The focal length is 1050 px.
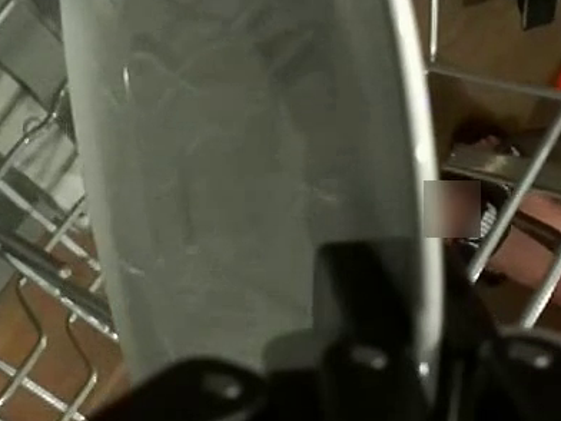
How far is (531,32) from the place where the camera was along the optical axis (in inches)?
65.50

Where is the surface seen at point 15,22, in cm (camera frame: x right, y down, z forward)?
(-10.2, -7.3, 39.8)

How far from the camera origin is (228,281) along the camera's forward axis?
202 millimetres

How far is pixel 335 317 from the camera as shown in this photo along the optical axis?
0.151 meters

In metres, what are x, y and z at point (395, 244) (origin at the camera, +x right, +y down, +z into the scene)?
(0.017, 0.005, 0.156)

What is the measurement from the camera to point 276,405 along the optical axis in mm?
128

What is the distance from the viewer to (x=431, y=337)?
0.481 ft

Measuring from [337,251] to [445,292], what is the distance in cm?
2.2

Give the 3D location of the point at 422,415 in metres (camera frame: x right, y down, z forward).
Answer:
(0.016, 0.023, 0.117)

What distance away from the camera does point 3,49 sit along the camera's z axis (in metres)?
0.400

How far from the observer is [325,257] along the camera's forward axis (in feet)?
0.545

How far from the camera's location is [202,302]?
0.212m

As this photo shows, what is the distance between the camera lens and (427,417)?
0.116 metres
